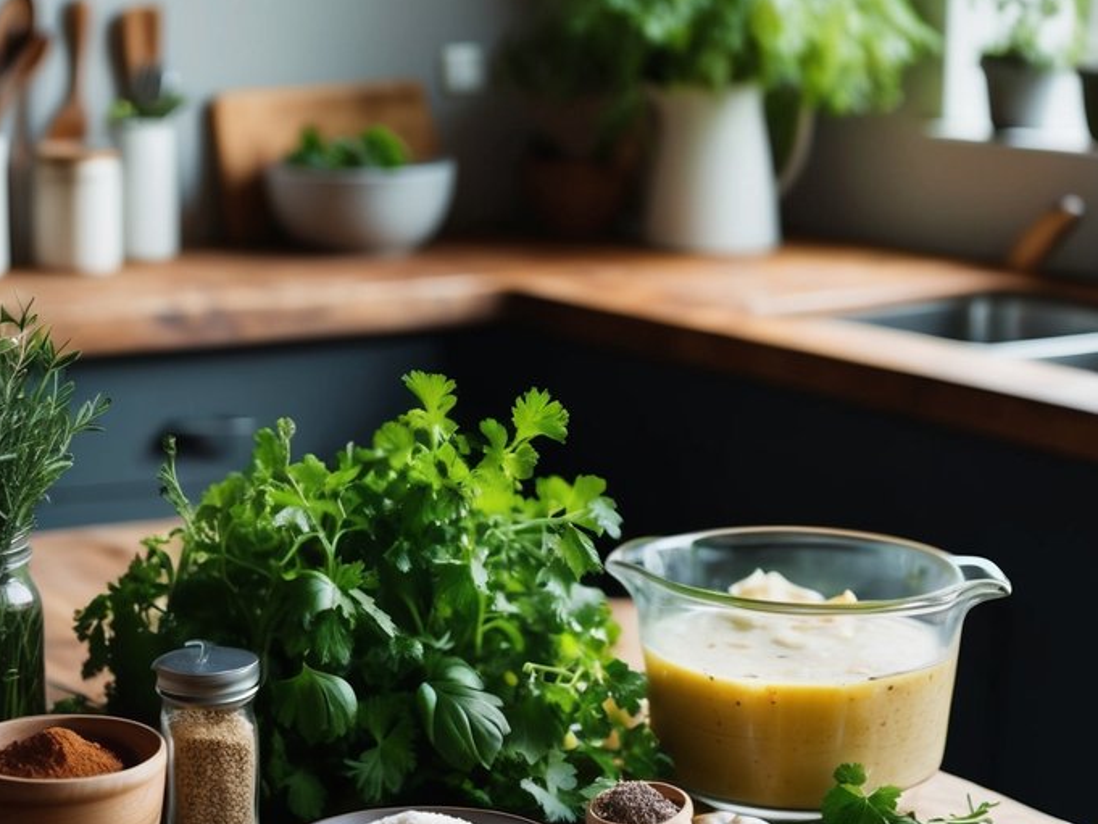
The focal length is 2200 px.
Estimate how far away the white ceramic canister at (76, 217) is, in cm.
329.9
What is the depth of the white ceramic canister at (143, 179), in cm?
343.4
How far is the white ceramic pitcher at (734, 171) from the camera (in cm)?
349.4
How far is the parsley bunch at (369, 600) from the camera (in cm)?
129.1
